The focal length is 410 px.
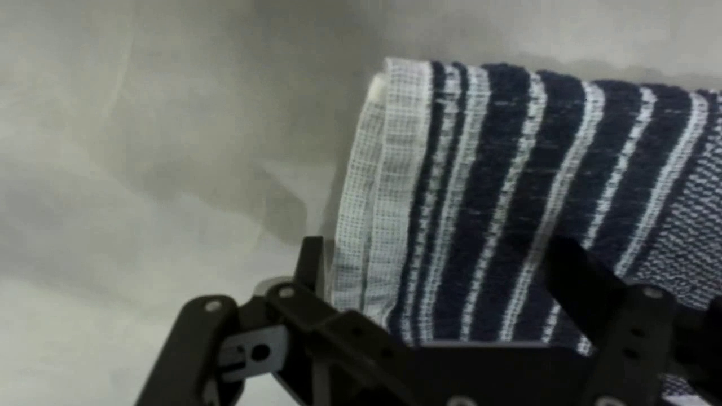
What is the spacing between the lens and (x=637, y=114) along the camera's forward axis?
13.6 centimetres

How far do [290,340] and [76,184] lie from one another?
11.2cm

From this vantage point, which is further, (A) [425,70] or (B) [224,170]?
(B) [224,170]

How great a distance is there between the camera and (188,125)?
15.0cm

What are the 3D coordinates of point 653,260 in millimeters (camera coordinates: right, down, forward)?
(116, 22, 165)

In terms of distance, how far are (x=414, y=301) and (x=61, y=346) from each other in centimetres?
17.4

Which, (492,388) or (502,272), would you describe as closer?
(492,388)

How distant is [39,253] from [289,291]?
0.431 feet

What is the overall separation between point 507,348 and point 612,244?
0.094 m

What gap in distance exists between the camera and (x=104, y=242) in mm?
174

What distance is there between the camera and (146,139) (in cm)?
15.2

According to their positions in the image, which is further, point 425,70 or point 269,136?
point 269,136

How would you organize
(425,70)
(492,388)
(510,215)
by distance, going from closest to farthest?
1. (492,388)
2. (425,70)
3. (510,215)

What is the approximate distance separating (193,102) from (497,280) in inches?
5.32

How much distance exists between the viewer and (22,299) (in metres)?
0.187

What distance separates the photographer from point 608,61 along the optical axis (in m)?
0.144

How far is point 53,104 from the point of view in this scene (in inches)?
5.70

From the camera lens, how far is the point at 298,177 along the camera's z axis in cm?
16.2

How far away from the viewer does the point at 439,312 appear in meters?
0.174

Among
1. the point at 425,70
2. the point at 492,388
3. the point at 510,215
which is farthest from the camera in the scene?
the point at 510,215

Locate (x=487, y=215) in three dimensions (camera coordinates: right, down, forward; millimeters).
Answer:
(46, 4, 152)

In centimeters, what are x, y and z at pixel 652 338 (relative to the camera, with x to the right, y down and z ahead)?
(6.2, 2.9, 8.9)

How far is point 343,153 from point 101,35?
0.088 meters
